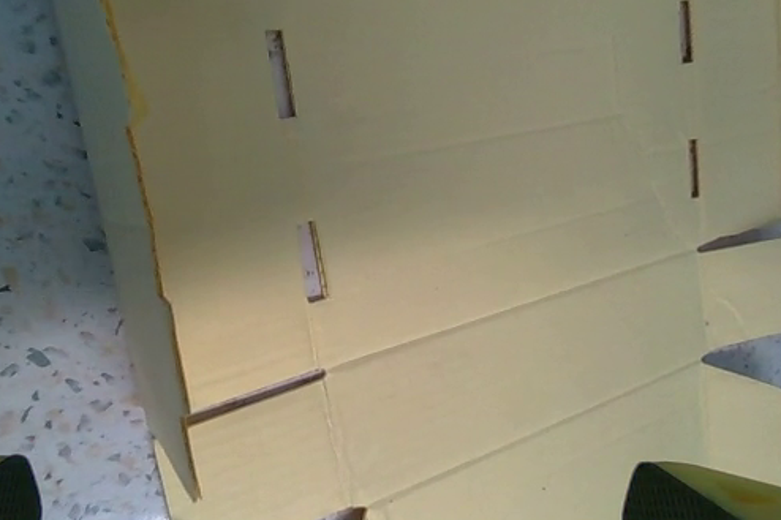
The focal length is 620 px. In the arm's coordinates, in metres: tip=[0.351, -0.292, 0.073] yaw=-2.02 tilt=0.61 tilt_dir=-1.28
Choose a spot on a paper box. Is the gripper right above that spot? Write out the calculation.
Paper box: at (418, 158)
Where the gripper would land: (217, 393)
Gap right in the picture ≈ 0.055 m
Gap up in the picture ≈ 0.058 m
Picture right, in the arm's axes = (cos(yaw), sin(yaw)) = (cos(-2.02), sin(-2.02)) = (-0.434, -0.901)
Picture up, in the arm's axes = (-sin(yaw), cos(yaw)) = (0.901, -0.434)
Move = gap right × picture right + gap up × picture up = 0.055 × (-0.434, -0.901) + 0.058 × (0.901, -0.434) = (0.028, -0.075) m
Target = tip + move = (0.351, -0.292) + (0.028, -0.075) = (0.379, -0.367) m
Distance to move = √(0.028² + (-0.075)²) = 0.080 m
Lined up (within 0.02 m)? 0.080 ≥ 0.02, so no
